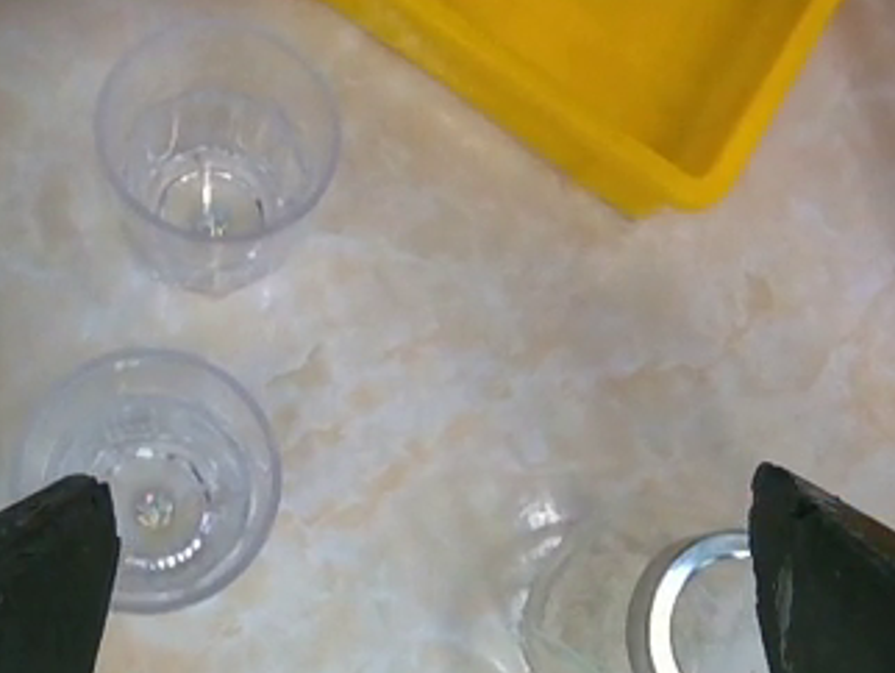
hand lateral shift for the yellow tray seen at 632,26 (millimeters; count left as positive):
-98
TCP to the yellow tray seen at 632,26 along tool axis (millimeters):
382
